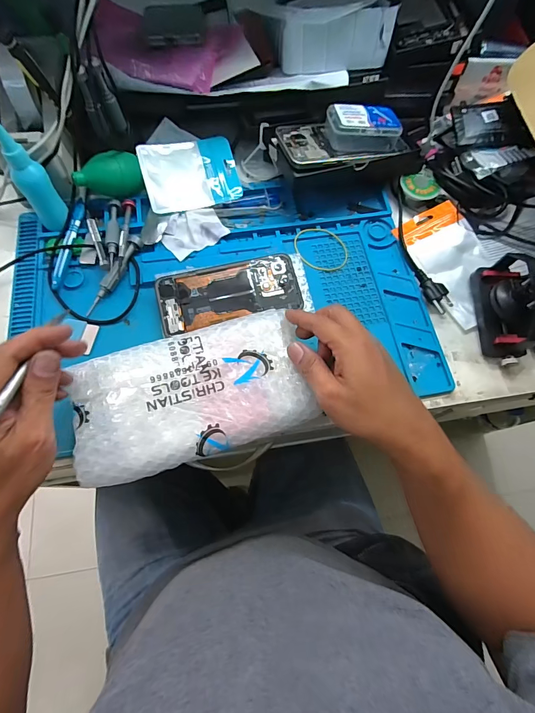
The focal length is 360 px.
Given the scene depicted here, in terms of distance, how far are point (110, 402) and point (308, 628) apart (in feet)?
0.815

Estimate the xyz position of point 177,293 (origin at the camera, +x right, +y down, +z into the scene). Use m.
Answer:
(-0.103, -0.072, 0.404)

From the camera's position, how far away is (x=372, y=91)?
46.5 centimetres

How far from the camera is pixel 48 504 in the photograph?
1.045 m

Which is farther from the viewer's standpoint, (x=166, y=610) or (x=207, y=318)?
(x=207, y=318)

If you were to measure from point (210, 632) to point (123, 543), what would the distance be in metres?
0.282

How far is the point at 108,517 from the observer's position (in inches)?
21.29

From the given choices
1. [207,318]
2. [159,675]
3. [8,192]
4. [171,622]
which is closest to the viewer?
[159,675]

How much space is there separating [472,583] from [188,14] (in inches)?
29.24

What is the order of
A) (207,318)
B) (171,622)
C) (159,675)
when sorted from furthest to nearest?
(207,318), (171,622), (159,675)

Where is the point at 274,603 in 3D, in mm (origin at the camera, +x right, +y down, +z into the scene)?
(6, 200, 287)

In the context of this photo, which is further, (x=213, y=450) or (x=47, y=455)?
(x=213, y=450)

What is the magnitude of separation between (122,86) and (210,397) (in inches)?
15.18

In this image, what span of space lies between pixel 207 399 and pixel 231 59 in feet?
1.330

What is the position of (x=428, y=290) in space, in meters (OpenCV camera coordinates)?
(0.192, -0.079, 0.423)

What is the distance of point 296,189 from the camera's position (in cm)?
48.0

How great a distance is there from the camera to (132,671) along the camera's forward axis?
0.268 metres

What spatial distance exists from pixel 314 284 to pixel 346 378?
178mm

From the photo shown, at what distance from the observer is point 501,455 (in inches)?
50.12

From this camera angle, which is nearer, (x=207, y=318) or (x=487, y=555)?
(x=487, y=555)

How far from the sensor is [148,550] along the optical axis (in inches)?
19.05

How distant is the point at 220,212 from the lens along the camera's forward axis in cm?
46.5

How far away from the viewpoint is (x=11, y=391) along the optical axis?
26.3 centimetres
